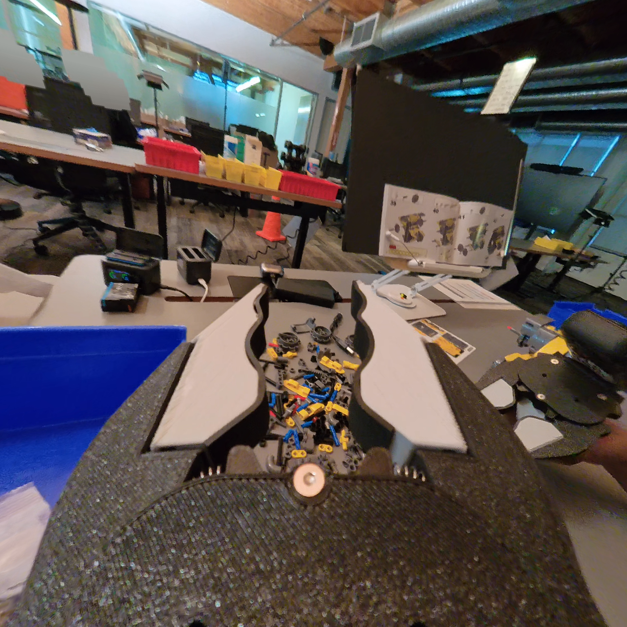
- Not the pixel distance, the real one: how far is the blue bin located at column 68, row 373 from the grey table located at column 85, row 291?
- 0.26m
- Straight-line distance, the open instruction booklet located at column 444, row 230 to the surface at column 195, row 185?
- 1.46m
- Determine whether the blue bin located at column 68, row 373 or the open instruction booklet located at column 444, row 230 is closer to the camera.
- the blue bin
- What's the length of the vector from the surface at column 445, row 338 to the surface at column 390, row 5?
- 6.31m
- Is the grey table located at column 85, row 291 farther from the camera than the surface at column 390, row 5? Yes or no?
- no
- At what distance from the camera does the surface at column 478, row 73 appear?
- 4.76m
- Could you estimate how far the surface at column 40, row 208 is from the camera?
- 2.48m
